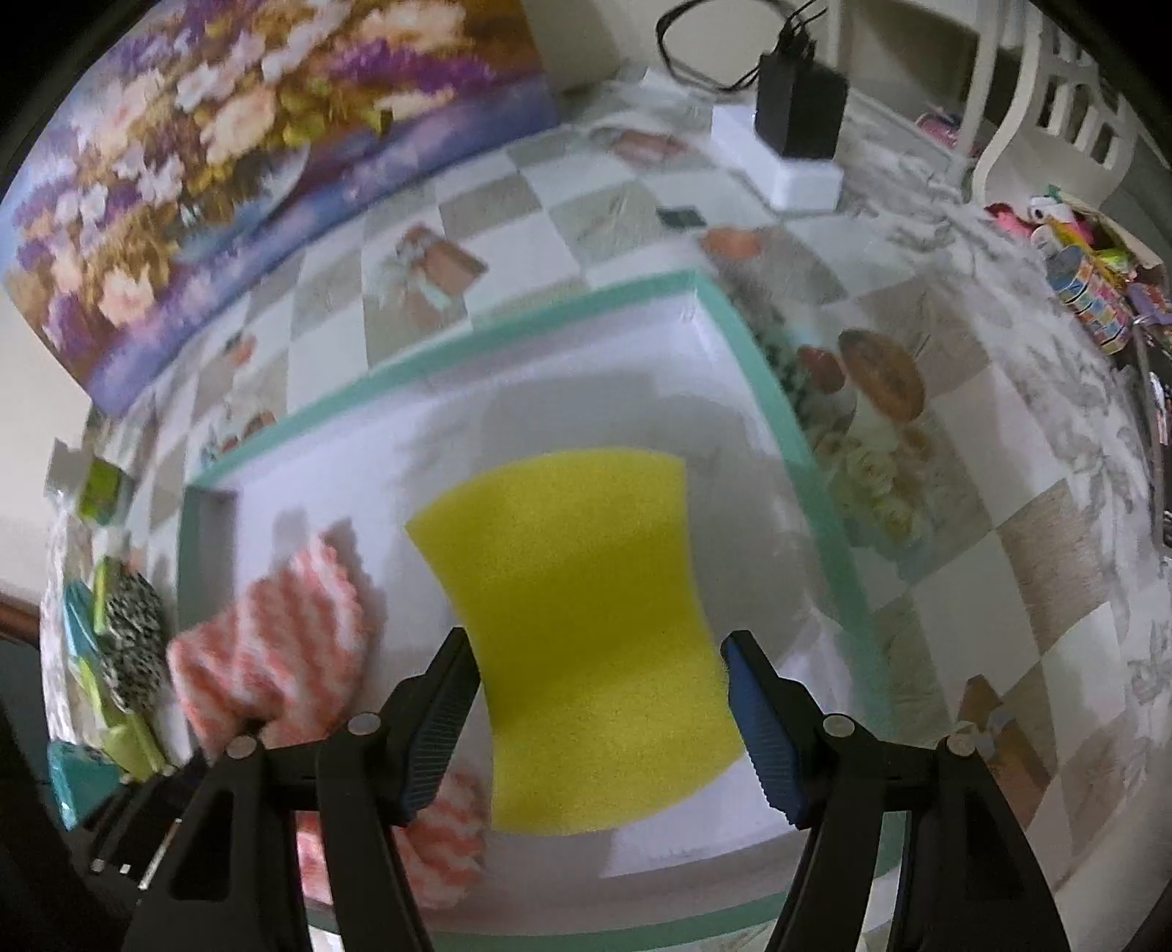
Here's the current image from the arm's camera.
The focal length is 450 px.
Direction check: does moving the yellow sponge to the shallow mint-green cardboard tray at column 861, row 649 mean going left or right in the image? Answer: Right
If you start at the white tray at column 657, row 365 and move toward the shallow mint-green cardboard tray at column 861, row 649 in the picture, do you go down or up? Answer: Down
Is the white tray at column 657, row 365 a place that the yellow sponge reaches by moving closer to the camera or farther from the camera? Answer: Farther
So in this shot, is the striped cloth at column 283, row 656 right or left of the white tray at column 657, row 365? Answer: Left
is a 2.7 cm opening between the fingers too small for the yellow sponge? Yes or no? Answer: Yes
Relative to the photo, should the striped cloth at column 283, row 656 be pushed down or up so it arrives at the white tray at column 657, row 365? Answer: Up
